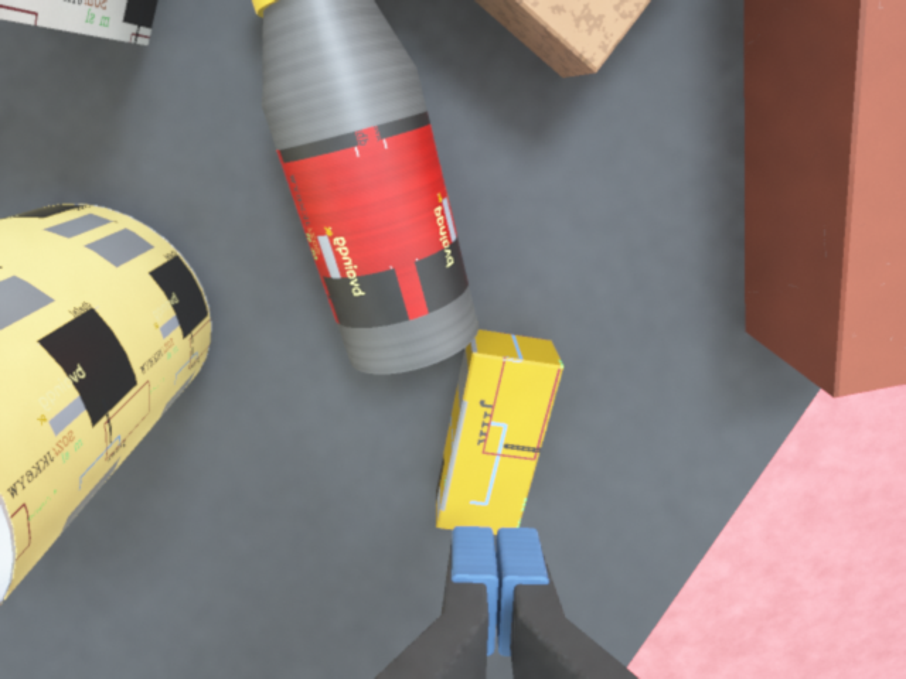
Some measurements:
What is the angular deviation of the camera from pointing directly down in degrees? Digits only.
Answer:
23
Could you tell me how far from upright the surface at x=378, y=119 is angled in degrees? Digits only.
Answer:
63
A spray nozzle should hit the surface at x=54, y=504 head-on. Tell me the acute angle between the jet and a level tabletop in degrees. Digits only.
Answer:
0
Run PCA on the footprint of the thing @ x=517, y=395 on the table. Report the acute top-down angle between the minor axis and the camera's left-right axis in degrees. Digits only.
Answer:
14
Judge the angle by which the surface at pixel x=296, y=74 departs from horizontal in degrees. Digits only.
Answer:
28
